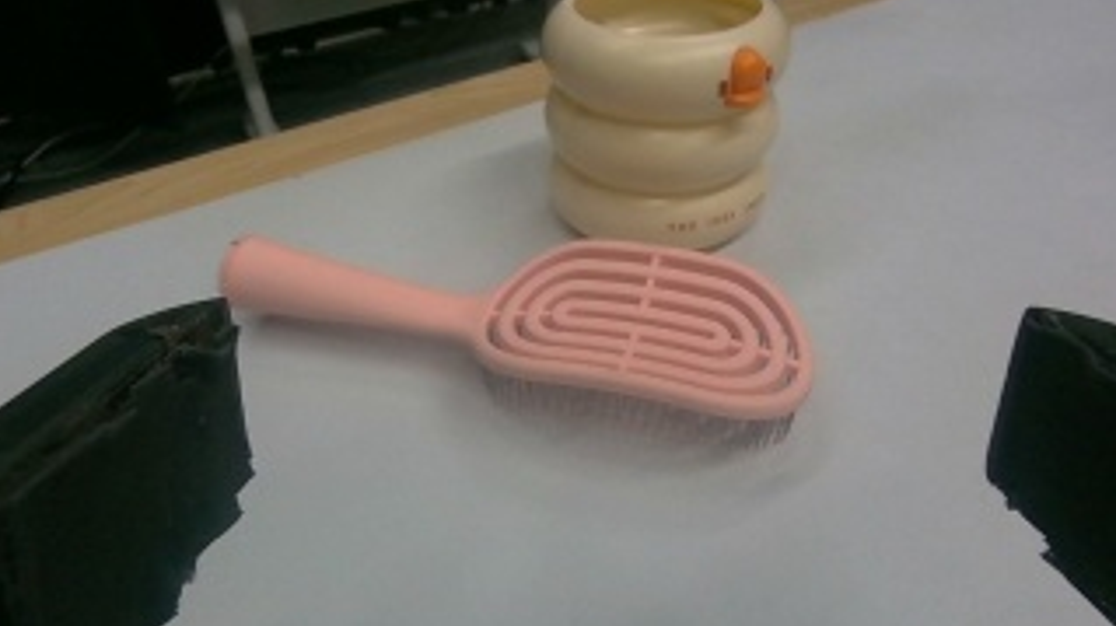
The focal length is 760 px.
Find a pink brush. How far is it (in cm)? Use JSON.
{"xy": [655, 330], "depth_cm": 25.7}
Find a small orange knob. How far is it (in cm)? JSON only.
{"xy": [743, 85], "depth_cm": 28.4}
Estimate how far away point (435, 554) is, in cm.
23.2
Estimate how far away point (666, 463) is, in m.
0.26
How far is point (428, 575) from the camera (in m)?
0.23
